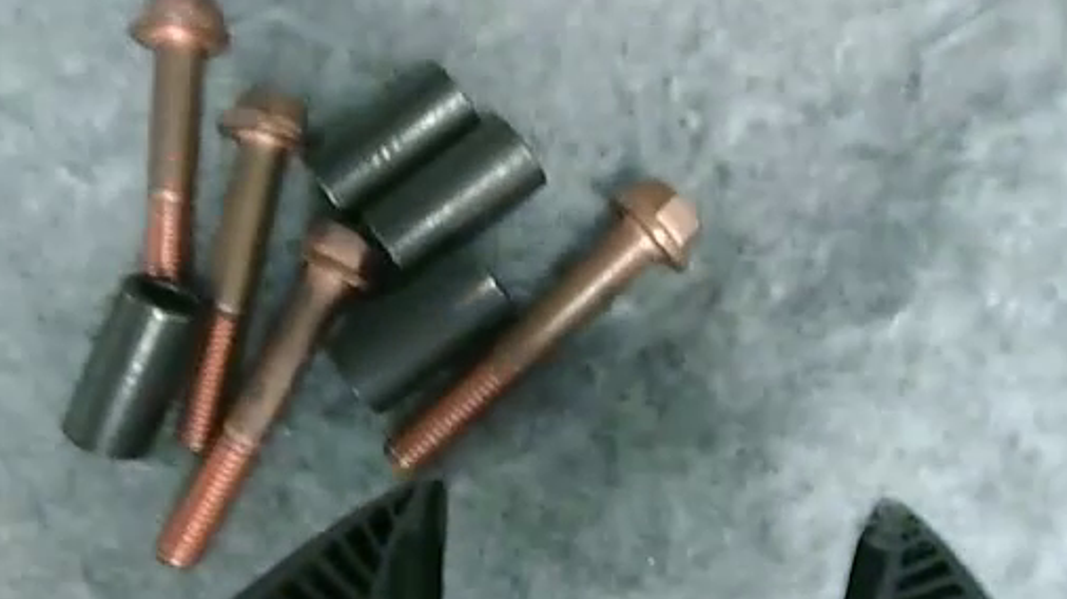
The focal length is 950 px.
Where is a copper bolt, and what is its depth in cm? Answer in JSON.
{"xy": [336, 256], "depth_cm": 18.0}
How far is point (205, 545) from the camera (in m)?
0.18
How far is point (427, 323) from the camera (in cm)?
17.6
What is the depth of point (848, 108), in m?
0.18
